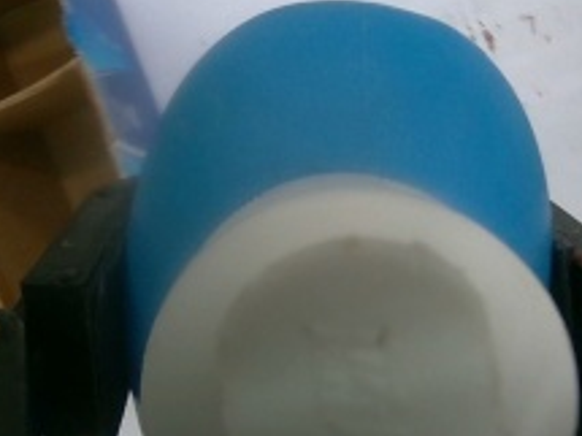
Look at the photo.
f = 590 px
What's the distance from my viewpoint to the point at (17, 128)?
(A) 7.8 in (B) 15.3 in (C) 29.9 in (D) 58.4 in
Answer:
(B) 15.3 in
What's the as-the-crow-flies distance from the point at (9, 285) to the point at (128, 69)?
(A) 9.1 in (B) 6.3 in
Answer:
(B) 6.3 in
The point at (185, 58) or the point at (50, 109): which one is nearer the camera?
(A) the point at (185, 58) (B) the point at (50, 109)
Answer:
(B) the point at (50, 109)
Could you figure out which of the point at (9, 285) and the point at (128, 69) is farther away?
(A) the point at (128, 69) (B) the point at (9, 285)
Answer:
(A) the point at (128, 69)
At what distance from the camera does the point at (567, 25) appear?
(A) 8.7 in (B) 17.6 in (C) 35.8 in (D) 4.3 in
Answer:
(B) 17.6 in
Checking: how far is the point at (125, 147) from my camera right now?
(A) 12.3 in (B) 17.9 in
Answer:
(A) 12.3 in
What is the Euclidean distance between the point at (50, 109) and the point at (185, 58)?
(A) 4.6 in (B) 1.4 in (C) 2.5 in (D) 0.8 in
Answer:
(A) 4.6 in
